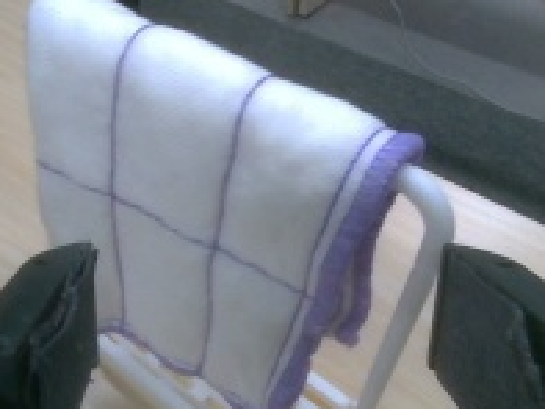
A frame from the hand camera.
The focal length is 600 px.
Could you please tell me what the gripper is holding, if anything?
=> Nothing, as far as I can see.
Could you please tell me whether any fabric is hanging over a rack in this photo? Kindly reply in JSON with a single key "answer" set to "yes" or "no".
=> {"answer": "yes"}
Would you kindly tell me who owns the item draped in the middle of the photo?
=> I can't tell from the photo.
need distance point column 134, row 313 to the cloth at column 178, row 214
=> Somewhere around 7.3 cm.
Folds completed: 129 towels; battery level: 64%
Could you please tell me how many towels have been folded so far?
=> 129 towels
